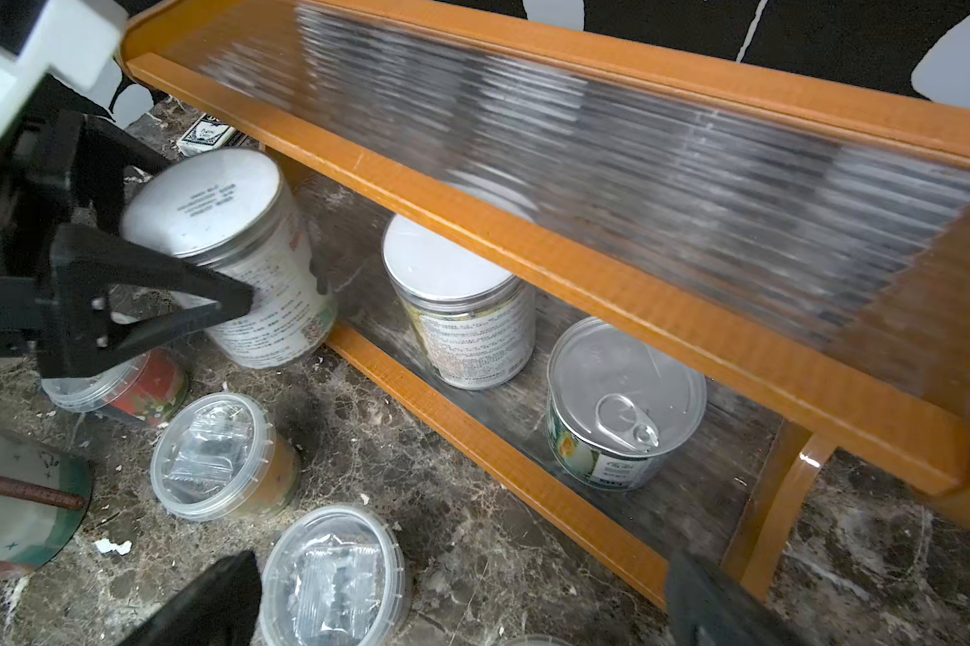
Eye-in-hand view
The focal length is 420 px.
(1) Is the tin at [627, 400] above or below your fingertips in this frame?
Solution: above
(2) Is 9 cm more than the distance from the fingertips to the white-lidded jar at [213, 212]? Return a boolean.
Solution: false
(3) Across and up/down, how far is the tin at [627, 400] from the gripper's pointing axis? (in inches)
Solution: 3.3 to the right / 1.3 down
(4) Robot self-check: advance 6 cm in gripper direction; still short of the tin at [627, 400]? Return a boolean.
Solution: true
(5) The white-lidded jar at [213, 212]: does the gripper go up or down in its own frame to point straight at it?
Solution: up
